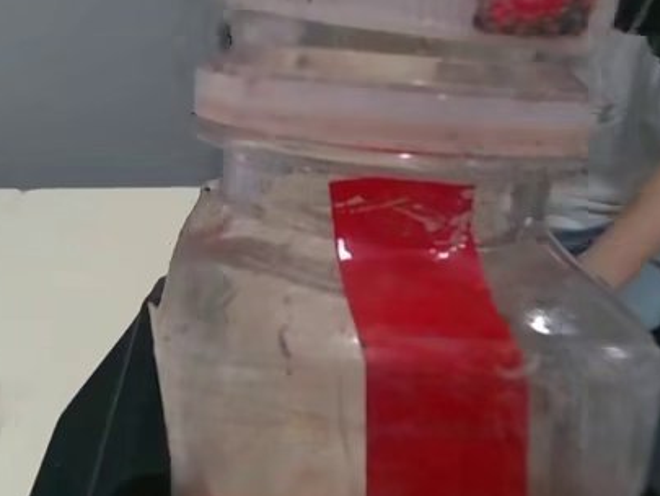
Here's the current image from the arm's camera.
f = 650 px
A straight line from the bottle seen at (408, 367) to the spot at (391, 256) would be 0.011 m long.
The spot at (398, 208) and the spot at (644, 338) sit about 0.027 m from each other.
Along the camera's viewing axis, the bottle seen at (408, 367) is 0.059 m out.
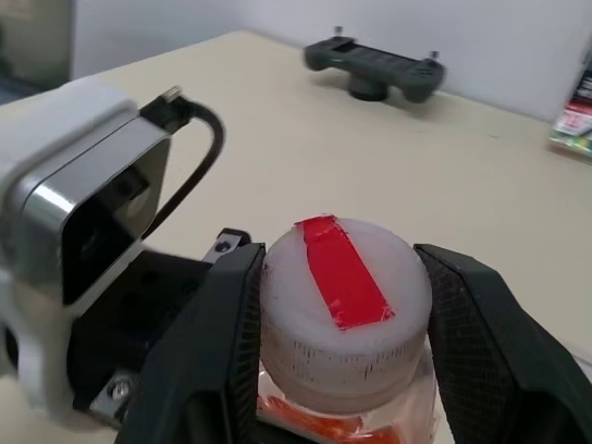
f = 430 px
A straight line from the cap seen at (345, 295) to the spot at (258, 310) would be 0.017 m long.
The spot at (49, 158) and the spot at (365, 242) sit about 0.076 m from each other.
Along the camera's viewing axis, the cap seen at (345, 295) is 0.086 m out.
